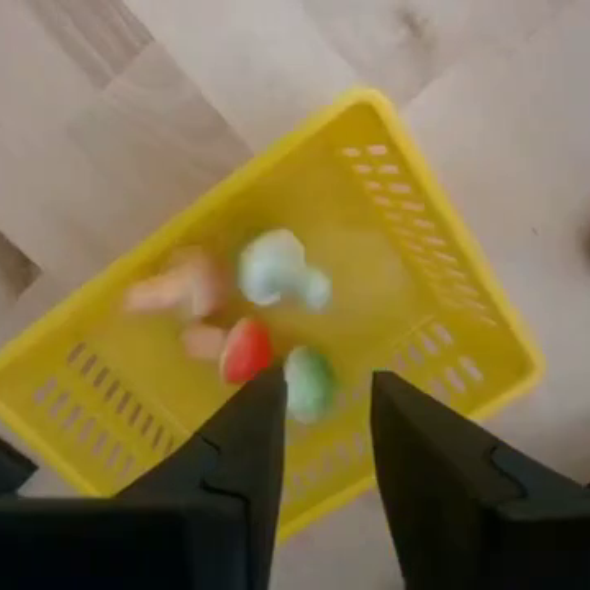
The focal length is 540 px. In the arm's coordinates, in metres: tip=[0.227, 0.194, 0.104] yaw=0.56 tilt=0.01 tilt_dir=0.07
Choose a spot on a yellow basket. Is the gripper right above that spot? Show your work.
Yellow basket: at (92, 384)
Where the gripper would land: (309, 247)
Error right in the image ~ -0.084 m
Error up in the image ~ -0.048 m
Image right, in the arm's axes = (cos(yaw), sin(yaw)) = (cos(0.56), sin(0.56)) = (0.847, 0.531)
Image up, in the arm's axes = (-sin(yaw), cos(yaw)) = (-0.531, 0.847)
Move = error right * image right + error up * image up = -0.084 * (0.847, 0.531) + (-0.048) * (-0.531, 0.847) = (-0.046, -0.085) m
Target = tip + move = (0.227, 0.194) + (-0.046, -0.085) = (0.181, 0.109) m
Length of the move = sqrt((-0.046)**2 + (-0.085)**2) = 0.097 m
Lined up (within 0.02 m)? 0.097 >= 0.02, so no
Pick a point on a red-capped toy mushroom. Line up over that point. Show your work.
Red-capped toy mushroom: at (241, 349)
Where the gripper would land: (309, 247)
Error right in the image ~ -0.027 m
Error up in the image ~ -0.034 m
Image right, in the arm's axes = (cos(yaw), sin(yaw)) = (cos(0.56), sin(0.56)) = (0.847, 0.531)
Image up, in the arm's axes = (-sin(yaw), cos(yaw)) = (-0.531, 0.847)
Move = error right * image right + error up * image up = -0.027 * (0.847, 0.531) + (-0.034) * (-0.531, 0.847) = (-0.005, -0.043) m
Target = tip + move = (0.227, 0.194) + (-0.005, -0.043) = (0.222, 0.151) m
Length of the move = sqrt((-0.005)**2 + (-0.043)**2) = 0.043 m
Lined up before moving (within 0.02 m)? 0.043 >= 0.02, so no
